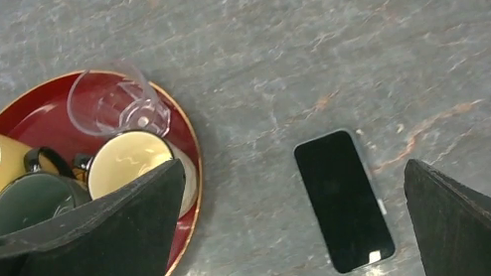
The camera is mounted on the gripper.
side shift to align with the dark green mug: Left: 27 centimetres
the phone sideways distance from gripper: Right: 6 centimetres
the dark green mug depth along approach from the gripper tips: 12 centimetres
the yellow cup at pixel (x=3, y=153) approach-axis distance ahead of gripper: 13 centimetres
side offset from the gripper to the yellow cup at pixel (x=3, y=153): Left: 28 centimetres
